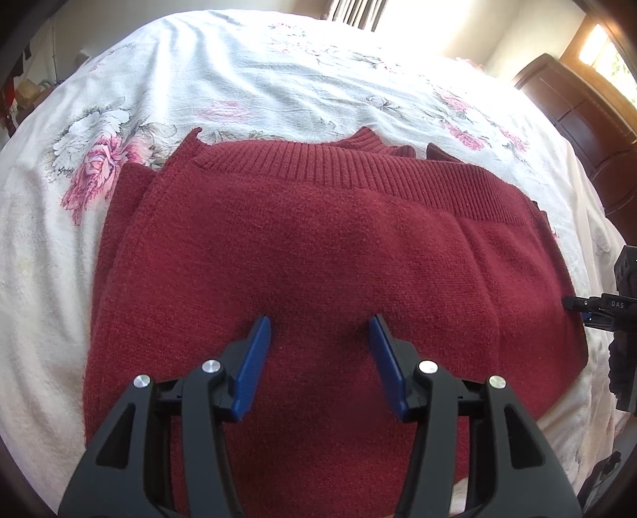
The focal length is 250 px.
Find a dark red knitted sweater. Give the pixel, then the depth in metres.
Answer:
(327,255), 0.136 metres

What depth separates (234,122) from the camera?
0.757 ft

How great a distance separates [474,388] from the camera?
0.068 m

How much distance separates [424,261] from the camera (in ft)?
0.478

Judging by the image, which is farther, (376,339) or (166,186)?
(166,186)

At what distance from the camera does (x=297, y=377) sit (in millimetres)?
106

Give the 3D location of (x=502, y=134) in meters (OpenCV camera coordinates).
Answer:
(0.471, -0.329, 0.437)

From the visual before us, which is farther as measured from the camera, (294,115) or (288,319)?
(294,115)

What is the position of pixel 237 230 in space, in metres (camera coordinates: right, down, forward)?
(-0.048, -0.018, 0.134)

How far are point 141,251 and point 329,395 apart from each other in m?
0.125

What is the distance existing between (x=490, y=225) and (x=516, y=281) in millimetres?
60

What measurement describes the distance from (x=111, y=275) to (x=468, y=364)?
210mm

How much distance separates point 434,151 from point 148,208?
291 mm

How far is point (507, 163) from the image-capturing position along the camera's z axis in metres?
0.341

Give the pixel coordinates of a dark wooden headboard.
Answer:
(577, 112)

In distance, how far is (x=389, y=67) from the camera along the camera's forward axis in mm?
473

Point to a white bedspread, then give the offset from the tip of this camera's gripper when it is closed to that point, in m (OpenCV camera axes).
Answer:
[239, 80], offset (-0.128, -0.324, 0.164)

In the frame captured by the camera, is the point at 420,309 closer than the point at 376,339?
No

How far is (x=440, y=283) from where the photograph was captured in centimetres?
14.0

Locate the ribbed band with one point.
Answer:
(358, 167)

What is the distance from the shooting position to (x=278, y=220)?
14.2 cm
